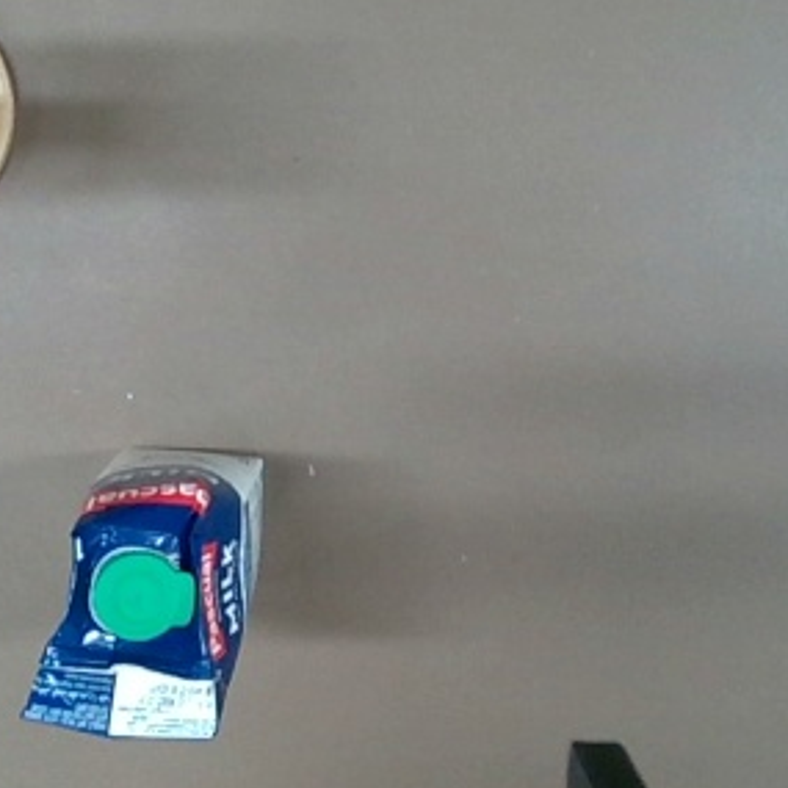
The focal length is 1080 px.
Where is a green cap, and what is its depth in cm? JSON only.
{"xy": [142, 598], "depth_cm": 37.7}
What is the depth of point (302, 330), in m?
0.561
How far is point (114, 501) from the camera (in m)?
0.396
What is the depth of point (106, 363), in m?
0.561
